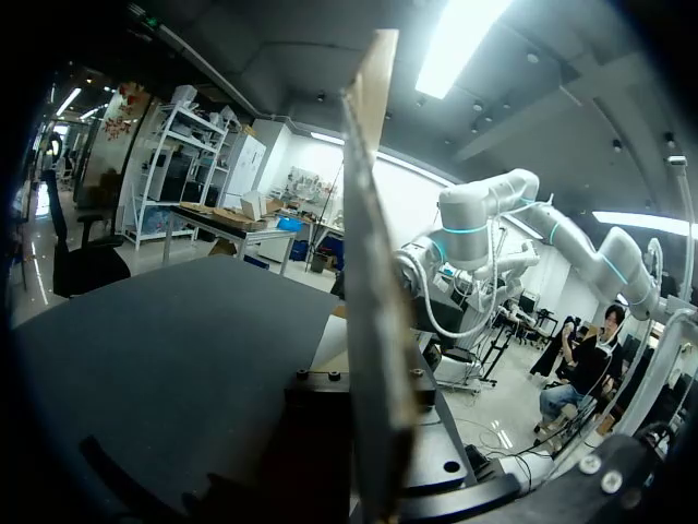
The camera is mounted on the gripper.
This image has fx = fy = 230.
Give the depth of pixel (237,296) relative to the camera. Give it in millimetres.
Depth: 485 millimetres.
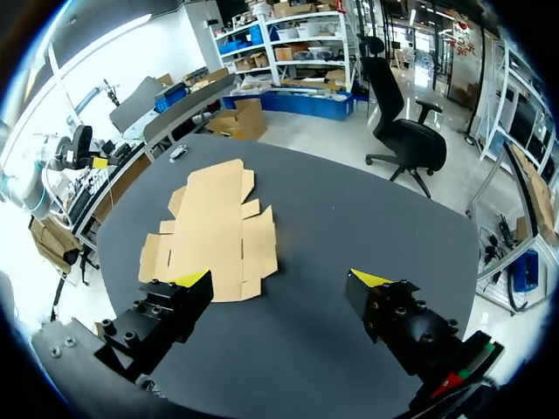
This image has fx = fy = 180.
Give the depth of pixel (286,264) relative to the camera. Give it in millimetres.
Depth: 316 millimetres.
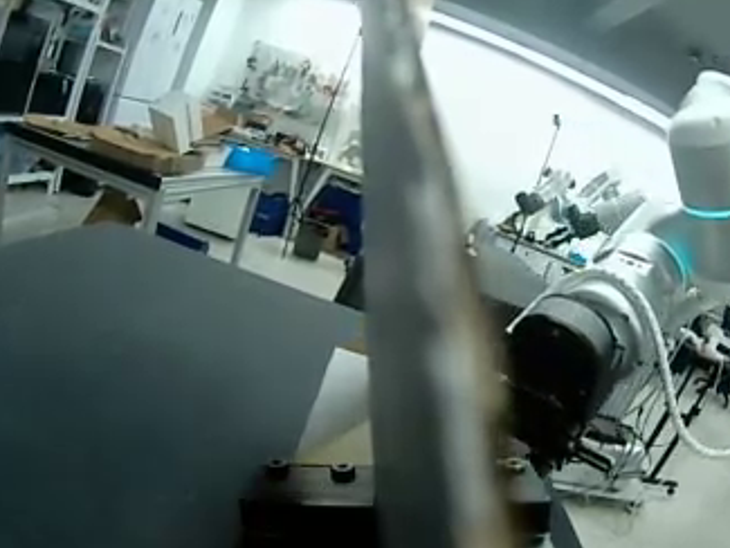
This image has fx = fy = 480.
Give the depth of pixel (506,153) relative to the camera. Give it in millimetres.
Depth: 4610 millimetres.
